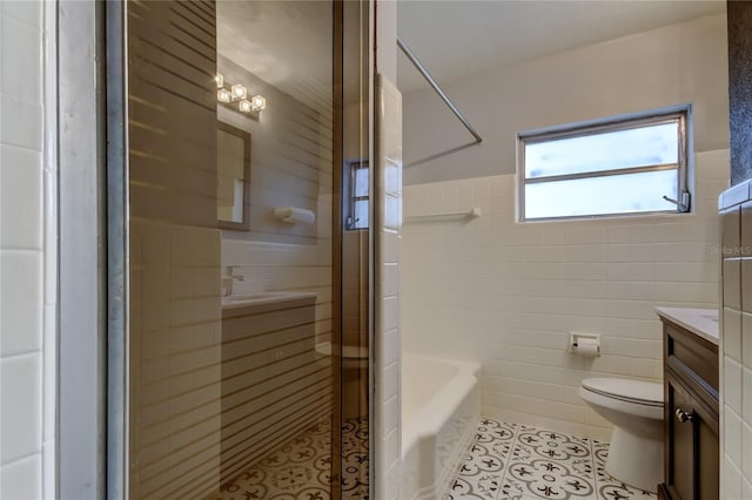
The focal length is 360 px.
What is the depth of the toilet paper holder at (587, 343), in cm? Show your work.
Edge pixels: (569, 344), (601, 344)
Real size ≈ 18.9 cm
Size in the image = 601 − 569 = 32 px
Distance = focal length × real size / size in the image = 360 × 18.9 / 32 = 212.6 cm
